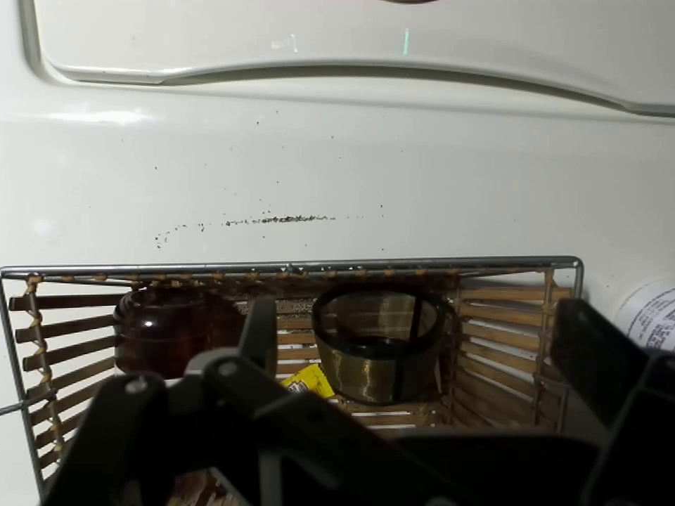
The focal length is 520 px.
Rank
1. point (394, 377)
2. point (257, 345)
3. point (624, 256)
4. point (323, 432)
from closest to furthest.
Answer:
point (323, 432), point (257, 345), point (394, 377), point (624, 256)

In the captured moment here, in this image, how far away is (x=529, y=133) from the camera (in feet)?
1.248

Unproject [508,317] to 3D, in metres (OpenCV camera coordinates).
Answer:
(0.117, 0.044, 0.357)

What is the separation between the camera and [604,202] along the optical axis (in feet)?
1.304

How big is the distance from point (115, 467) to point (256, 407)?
1.05 inches

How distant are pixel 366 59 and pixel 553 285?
192 millimetres

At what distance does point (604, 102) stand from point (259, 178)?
0.846 feet

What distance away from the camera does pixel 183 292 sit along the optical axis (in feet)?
1.167

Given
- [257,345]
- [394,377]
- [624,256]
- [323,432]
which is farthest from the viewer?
[624,256]

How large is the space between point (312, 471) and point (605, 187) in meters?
0.382

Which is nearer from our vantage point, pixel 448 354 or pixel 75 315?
pixel 75 315

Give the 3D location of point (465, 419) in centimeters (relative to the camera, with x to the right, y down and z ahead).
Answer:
(9.9, 13.0, 40.4)

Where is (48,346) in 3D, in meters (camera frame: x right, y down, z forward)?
(-0.183, 0.059, 0.320)

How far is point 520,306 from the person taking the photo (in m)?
0.353

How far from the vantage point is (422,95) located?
14.52 inches

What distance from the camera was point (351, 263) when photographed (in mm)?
301

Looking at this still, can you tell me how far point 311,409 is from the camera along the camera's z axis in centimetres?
9.6

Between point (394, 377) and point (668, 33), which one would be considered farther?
point (668, 33)

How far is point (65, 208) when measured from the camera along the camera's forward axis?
14.50 inches

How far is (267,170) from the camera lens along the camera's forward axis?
1.225ft

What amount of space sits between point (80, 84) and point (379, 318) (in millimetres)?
269

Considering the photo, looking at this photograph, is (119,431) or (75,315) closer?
(119,431)

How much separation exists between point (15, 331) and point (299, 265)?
0.555 feet
